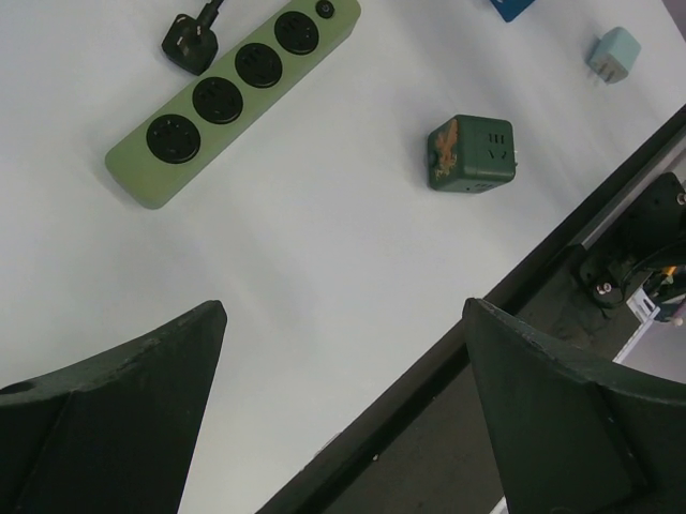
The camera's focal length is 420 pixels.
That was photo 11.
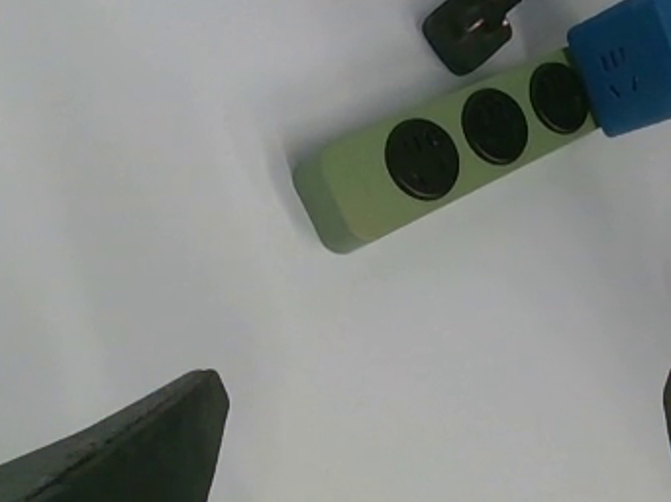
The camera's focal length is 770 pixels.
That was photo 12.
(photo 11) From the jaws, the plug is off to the left as seen in the photo.
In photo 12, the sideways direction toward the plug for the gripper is right.
